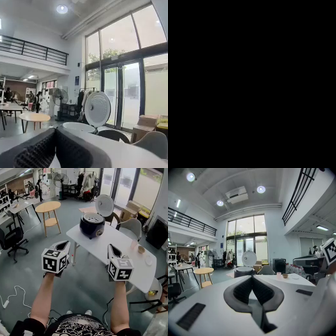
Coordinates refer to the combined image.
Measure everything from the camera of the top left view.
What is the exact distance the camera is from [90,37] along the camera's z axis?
9201mm

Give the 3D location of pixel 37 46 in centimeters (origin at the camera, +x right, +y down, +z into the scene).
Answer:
(-431.7, -375.2, 831.0)

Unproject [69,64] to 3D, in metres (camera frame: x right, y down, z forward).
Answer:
(-1.524, -2.136, 10.287)

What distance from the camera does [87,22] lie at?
789.6cm

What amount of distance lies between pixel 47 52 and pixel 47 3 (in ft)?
15.198

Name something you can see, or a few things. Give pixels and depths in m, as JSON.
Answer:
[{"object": "lid", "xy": [97, 108], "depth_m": 1.064}]

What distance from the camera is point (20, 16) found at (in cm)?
676.8

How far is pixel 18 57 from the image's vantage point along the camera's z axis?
21.301 feet

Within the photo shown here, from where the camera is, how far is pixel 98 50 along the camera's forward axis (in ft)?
26.943

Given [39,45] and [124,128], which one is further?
[39,45]

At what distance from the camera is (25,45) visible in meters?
7.371

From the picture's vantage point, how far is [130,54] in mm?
6047

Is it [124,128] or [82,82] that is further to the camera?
[82,82]

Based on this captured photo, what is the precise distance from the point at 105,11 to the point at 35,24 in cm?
664.3

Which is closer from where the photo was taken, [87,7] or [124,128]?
[124,128]

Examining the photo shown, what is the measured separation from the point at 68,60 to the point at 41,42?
3.503 meters

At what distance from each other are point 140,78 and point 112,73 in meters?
1.949

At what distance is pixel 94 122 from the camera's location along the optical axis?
3.384ft
